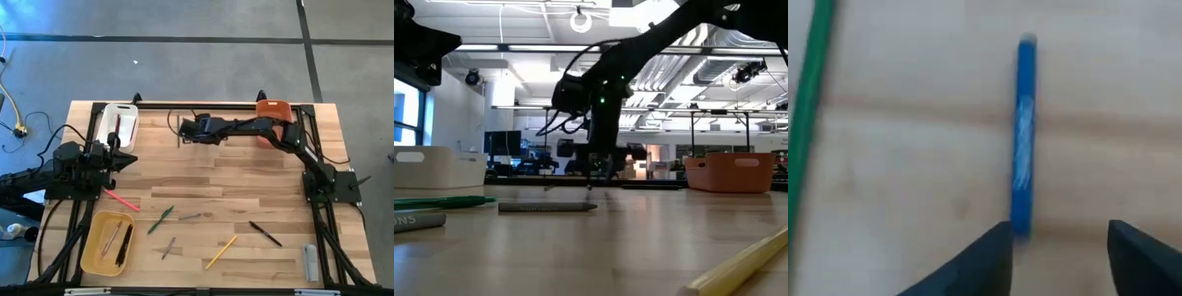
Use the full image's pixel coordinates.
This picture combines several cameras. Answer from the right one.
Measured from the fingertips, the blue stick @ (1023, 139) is 4.1 cm away.
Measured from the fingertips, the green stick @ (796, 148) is 11.4 cm away.
